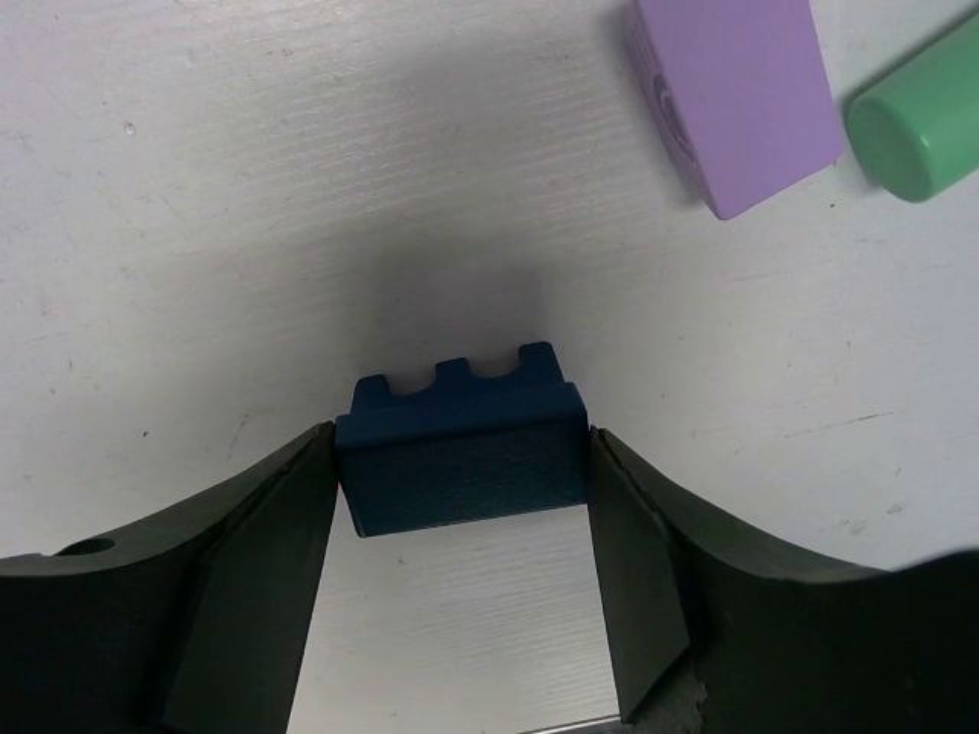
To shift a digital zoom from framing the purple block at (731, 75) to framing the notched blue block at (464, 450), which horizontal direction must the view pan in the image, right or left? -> left
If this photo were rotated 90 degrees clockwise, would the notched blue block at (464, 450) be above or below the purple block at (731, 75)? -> above
